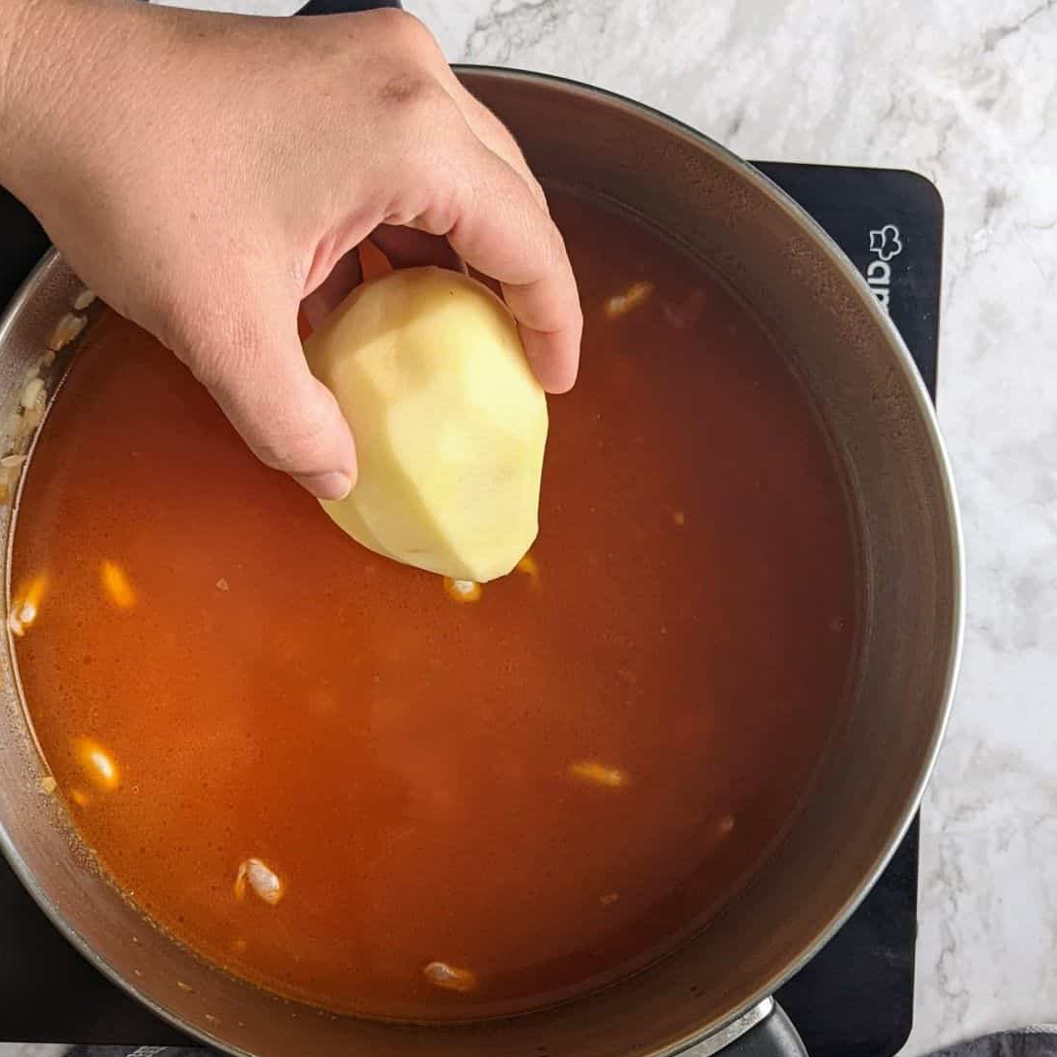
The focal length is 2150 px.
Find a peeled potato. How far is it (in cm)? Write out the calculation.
Location: (435, 421)
Endpoints: (401, 272), (472, 581)
Apparent span = sqrt((472 - 401)^2 + (581 - 272)^2) = 317 px
True span: about 7.6 cm
Depth = focal length * true span / apparent span = 2150 * 7.6 / 317 = 51.5 cm
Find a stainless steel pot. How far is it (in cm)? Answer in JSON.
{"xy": [830, 841], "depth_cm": 55.5}
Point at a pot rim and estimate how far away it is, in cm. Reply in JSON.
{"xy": [654, 1054], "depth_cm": 51.1}
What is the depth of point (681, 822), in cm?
56.3
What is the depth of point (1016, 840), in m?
0.629
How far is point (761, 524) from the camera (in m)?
0.563
